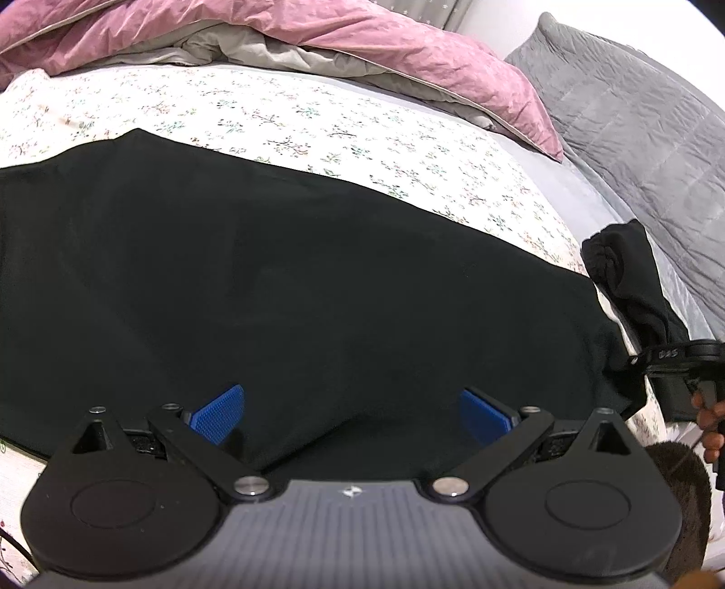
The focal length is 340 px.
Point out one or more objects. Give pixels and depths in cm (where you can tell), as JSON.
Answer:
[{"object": "pink duvet", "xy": [362, 36], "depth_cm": 52.2}, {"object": "floral bedsheet", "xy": [316, 118], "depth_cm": 43.6}, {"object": "grey quilt", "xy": [635, 113]}]

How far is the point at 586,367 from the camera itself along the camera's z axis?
0.29 m

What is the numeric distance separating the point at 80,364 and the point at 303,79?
0.60 metres

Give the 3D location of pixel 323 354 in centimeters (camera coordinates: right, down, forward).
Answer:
(-1.9, 2.6, 20.5)

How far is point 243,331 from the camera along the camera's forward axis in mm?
194

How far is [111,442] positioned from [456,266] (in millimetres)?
285

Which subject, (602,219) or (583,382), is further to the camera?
(602,219)

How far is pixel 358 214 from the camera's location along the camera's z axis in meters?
0.29

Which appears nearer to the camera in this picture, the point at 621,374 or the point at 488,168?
the point at 621,374

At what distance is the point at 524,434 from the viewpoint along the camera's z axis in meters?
0.08

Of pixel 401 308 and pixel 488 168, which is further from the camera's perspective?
pixel 488 168

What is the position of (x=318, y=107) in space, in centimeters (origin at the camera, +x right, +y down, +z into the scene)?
(-5.7, -32.4, 46.6)

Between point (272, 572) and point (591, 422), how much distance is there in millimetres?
90

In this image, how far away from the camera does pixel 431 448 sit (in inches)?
7.43

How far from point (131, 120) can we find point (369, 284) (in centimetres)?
35.6

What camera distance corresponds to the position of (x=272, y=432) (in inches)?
6.52

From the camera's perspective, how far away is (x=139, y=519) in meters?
0.04

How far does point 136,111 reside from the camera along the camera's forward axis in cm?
31.1
